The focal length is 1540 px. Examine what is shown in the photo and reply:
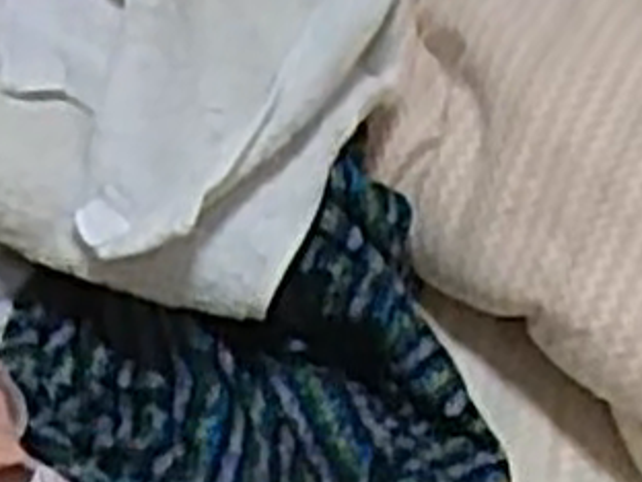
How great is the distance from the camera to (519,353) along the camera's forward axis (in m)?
0.741

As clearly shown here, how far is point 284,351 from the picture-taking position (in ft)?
2.242

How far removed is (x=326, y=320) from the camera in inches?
26.65

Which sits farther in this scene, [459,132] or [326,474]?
[459,132]

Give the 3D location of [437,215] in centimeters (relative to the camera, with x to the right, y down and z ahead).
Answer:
(5.5, -1.2, 73.3)

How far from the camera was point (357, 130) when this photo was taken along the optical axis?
2.307 ft

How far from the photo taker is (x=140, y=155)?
64.8 centimetres

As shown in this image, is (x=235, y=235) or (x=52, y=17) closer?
(x=235, y=235)

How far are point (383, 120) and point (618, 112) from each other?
119mm

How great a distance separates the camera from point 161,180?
0.636 meters

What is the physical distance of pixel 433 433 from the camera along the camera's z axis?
68.8cm

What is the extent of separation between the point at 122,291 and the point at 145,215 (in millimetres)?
43

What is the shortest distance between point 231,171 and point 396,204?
0.116 meters

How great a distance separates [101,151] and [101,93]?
0.152 ft

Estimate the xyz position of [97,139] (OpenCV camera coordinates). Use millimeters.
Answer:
(-97, -44, 664)

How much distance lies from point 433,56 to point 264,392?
0.226m

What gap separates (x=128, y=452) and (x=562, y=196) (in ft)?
0.734

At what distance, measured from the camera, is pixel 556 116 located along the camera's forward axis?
71.1 cm

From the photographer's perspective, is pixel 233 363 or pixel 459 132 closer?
pixel 233 363

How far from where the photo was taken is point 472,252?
0.711 meters

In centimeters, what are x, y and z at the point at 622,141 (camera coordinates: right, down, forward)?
(13.5, -4.5, 69.7)
